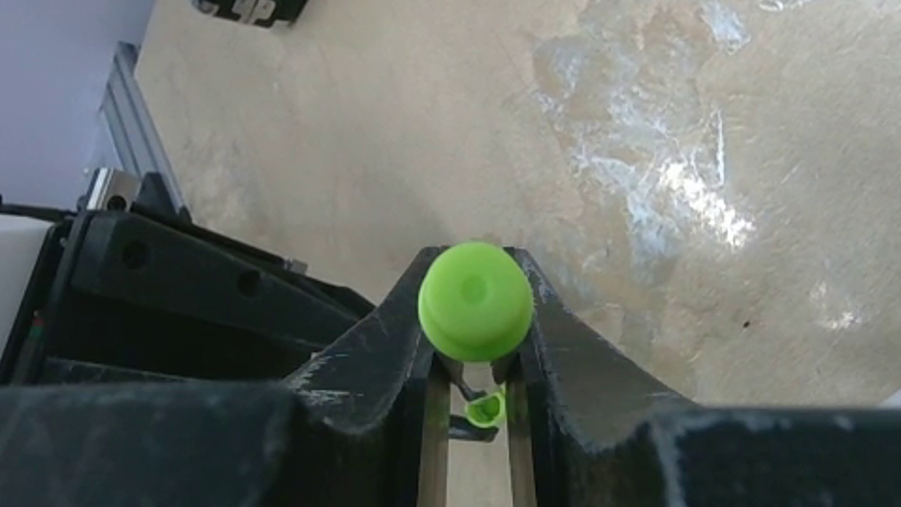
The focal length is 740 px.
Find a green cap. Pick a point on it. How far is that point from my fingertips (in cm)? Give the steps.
Where the fingertips would meet: at (479, 264), depth: about 14.9 cm
Green cap: at (477, 300), depth: about 8.6 cm
Ahead = object depth - fingertip depth = 8.6 - 14.9 = -6.3 cm
Right of the fingertips: about 0.0 cm
Down from the fingertips: about -0.3 cm
Straight-line distance = sqrt(ahead^2 + right^2 + down^2) = sqrt((-6.3)^2 + 0.0^2 + (-0.3)^2) = 6.3 cm
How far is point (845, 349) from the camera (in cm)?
19.1
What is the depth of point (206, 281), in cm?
19.6
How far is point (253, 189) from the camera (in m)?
0.47
